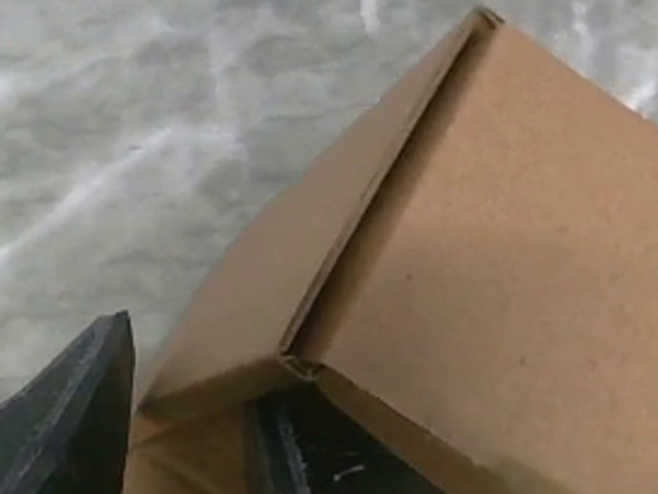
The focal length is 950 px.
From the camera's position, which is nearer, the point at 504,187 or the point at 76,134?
the point at 504,187

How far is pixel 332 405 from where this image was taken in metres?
0.107

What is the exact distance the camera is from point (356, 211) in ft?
0.385

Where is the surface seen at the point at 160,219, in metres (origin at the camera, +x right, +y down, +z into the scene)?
(-0.034, -0.006, 0.187)

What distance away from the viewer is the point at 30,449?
0.090 metres

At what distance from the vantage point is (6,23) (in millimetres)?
183

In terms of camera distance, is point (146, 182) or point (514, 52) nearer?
point (514, 52)

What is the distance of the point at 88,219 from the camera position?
182mm

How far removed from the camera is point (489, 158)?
12.0 centimetres

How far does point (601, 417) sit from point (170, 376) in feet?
0.227

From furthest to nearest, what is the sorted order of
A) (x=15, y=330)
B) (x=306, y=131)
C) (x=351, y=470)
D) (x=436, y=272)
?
(x=306, y=131) → (x=15, y=330) → (x=436, y=272) → (x=351, y=470)

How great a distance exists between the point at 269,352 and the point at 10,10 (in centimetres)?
11.0

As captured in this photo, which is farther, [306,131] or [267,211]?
[306,131]

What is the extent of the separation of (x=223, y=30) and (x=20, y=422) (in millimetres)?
120

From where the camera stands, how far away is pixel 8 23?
0.183 m

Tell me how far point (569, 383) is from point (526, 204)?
22 mm

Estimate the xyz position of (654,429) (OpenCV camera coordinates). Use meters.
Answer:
(0.039, 0.022, 0.119)

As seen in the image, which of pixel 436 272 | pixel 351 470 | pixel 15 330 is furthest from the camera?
pixel 15 330

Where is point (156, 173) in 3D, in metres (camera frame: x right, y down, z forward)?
(-0.035, -0.015, 0.188)

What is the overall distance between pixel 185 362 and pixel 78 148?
0.056m

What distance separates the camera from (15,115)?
18.1 centimetres

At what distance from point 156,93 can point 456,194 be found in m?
0.093

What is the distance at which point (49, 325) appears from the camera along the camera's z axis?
177mm
